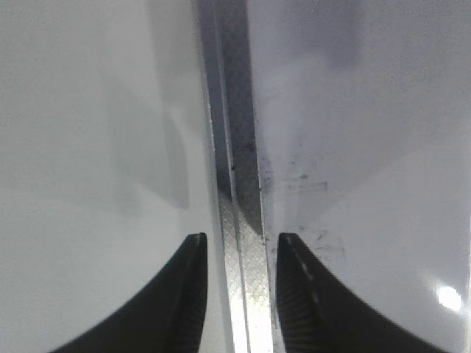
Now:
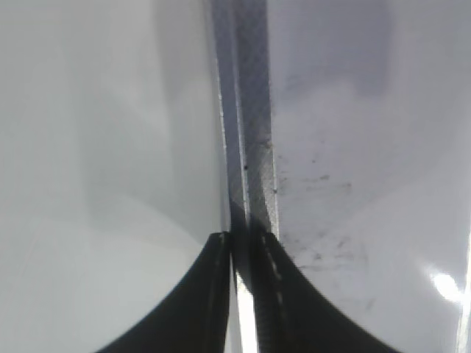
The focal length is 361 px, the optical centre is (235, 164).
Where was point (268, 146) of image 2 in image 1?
[252, 149]
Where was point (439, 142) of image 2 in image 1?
[404, 145]
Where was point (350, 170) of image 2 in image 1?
[326, 170]
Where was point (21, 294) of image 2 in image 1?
[33, 284]
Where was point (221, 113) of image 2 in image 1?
[210, 120]
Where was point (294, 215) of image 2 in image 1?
[276, 211]
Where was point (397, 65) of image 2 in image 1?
[363, 79]
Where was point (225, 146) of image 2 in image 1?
[215, 150]
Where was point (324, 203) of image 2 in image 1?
[304, 200]
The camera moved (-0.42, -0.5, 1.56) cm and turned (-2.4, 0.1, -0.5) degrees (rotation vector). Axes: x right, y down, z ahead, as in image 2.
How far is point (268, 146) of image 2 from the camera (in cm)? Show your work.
In image 1: (252, 149)
Lens distortion: small
With the camera's turn undone = (252, 149) rotated by (2.4, -0.1, 0.5) degrees = (252, 134)
Disparity in x = 252 − 268 = -16 px
Pixels from centre = 252 − 235 = 17 px
Depth = (focal length × move right − pixels from centre × move ahead) ÷ disparity = (361 × (-0.42) − 17 × 1.56) ÷ (-16) = (-151.62 − 26.52) ÷ (-16) = -178.14 ÷ (-16) = 11.1 cm
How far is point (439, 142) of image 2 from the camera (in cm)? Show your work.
In image 1: (404, 145)
Lens distortion: small
With the camera's turn undone = (404, 145) rotated by (2.4, -0.1, 0.5) degrees = (404, 131)
Disparity in x = 404 − 439 = -35 px
Pixels from centre = 404 − 235 = 169 px
Depth = (focal length × move right − pixels from centre × move ahead) ÷ disparity = (361 × (-0.42) − 169 × 1.56) ÷ (-35) = (-151.62 − 263.64) ÷ (-35) = -415.26 ÷ (-35) = 11.9 cm
